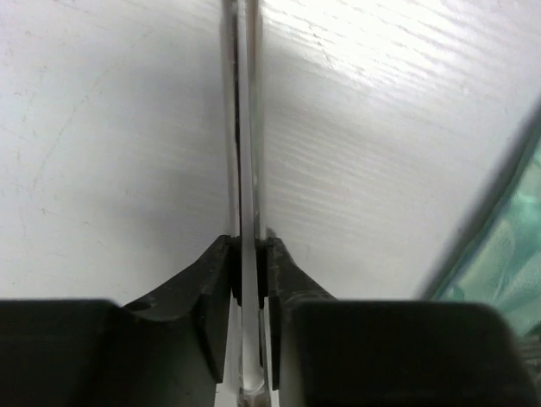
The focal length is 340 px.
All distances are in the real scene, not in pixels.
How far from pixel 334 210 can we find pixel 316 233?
13mm

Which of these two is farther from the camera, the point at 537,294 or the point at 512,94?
the point at 537,294

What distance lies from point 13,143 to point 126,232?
5.7 cm

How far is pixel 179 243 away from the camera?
5.97 inches

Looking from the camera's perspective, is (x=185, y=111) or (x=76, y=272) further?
(x=76, y=272)

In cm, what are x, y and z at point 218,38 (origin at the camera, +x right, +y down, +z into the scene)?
(-1.8, -5.8, 11.8)

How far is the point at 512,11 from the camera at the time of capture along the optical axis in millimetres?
115

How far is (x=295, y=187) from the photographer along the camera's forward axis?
0.461ft

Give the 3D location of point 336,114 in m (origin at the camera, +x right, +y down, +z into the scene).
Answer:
(0.025, -0.034, 0.129)

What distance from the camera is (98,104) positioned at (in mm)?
127

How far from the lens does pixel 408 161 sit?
13.6 centimetres

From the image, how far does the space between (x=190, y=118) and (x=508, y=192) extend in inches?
5.08

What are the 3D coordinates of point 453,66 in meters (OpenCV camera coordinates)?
(0.065, -0.049, 0.122)

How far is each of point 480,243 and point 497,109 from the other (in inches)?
2.15

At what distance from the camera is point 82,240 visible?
0.496ft

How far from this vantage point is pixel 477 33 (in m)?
0.118

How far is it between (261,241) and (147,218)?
0.051 meters

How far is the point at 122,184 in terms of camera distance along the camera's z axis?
140 mm

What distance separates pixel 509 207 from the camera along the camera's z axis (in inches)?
5.38

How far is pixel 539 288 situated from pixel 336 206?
0.342 ft

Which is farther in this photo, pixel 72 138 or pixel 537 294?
pixel 537 294
